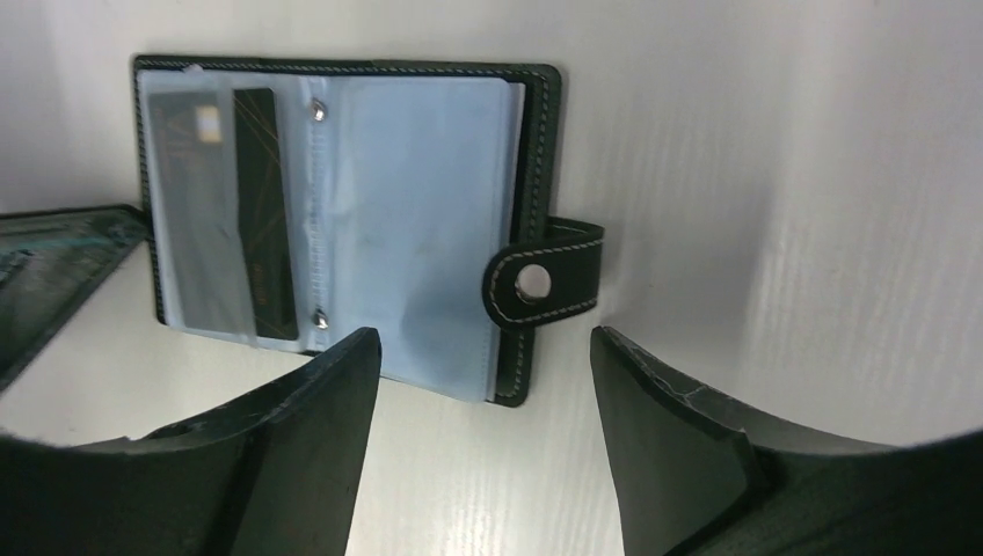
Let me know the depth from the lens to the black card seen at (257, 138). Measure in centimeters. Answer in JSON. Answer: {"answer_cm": 16.6}
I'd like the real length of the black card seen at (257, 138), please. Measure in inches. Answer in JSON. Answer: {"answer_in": 3.4}
